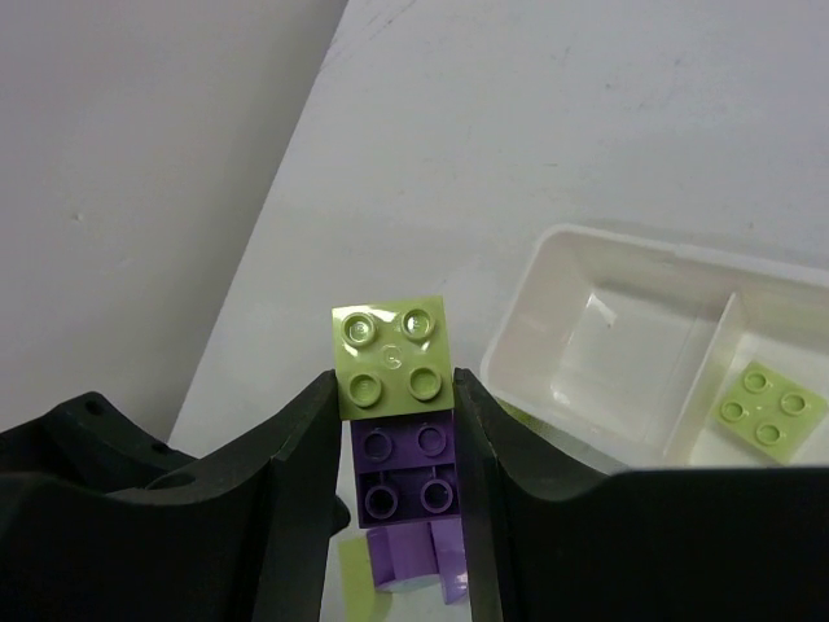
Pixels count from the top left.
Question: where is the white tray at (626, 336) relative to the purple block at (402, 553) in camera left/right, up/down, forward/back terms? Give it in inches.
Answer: 5.0 inches to the right, 4.7 inches up and 0.4 inches forward

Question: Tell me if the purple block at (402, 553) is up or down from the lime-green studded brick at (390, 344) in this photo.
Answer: down

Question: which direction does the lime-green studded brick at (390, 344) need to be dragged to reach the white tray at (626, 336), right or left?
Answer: right

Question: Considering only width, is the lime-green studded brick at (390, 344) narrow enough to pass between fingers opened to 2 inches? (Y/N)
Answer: Y

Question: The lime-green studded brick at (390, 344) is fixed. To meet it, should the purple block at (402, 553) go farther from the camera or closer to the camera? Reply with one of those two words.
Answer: closer

